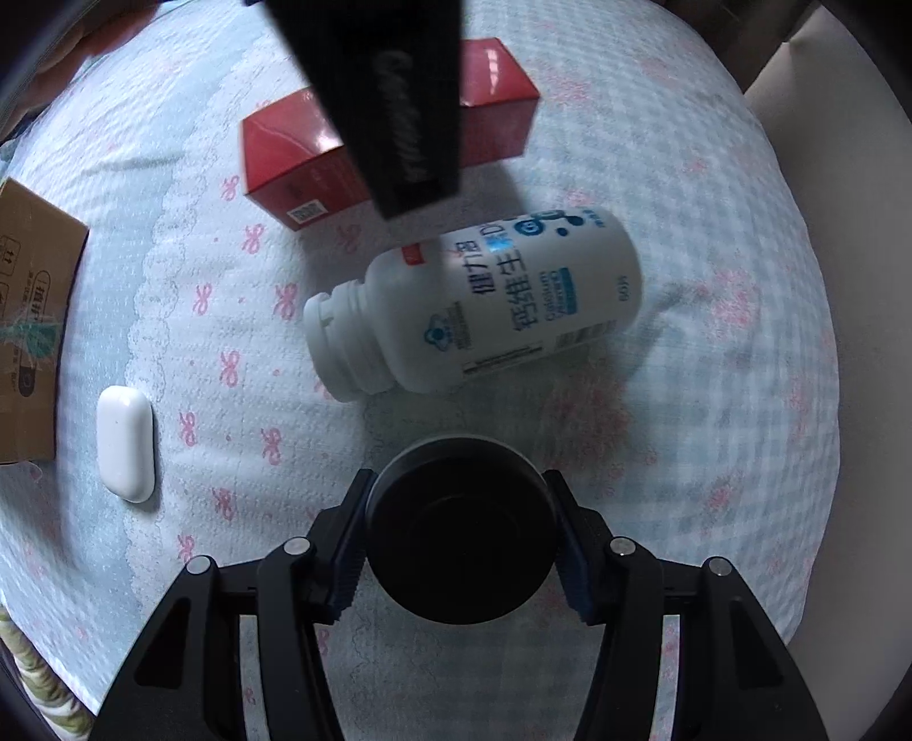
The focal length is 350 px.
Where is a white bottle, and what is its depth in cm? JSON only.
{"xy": [448, 309], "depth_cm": 8.7}
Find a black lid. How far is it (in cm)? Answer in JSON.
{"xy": [460, 513], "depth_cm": 7.5}
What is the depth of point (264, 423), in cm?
12.4
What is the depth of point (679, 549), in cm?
12.7
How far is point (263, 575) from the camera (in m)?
0.06
